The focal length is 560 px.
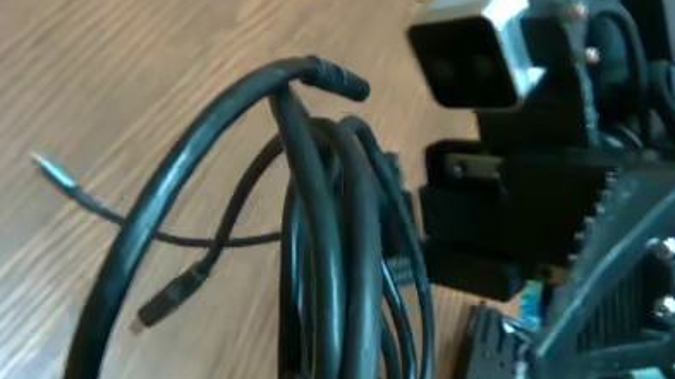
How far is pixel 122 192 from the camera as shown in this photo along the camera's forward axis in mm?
458

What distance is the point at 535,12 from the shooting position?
0.639 feet

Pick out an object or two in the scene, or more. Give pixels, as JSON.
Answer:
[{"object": "cables", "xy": [328, 239]}]

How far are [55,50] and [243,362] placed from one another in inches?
12.39

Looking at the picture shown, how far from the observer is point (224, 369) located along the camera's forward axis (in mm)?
425

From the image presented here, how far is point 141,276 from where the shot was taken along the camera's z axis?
431mm

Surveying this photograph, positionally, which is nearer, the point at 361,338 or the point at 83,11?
the point at 361,338

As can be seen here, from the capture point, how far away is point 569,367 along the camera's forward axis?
15.7 centimetres

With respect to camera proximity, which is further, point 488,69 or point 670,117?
point 670,117

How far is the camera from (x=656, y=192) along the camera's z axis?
6.67 inches

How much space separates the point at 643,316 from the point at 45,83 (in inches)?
18.55

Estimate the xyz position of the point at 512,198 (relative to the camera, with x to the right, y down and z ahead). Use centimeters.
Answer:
(7.1, 0.4, 22.6)

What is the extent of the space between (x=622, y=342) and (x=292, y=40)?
1.746 feet

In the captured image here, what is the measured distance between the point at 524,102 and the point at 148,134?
0.364 m

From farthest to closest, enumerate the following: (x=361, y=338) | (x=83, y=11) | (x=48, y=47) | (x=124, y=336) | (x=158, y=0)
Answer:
(x=158, y=0), (x=83, y=11), (x=48, y=47), (x=124, y=336), (x=361, y=338)

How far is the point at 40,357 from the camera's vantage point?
1.225ft

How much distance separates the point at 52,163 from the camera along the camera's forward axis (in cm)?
44.1

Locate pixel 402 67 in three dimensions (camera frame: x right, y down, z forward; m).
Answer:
(0.082, -0.153, 0.705)
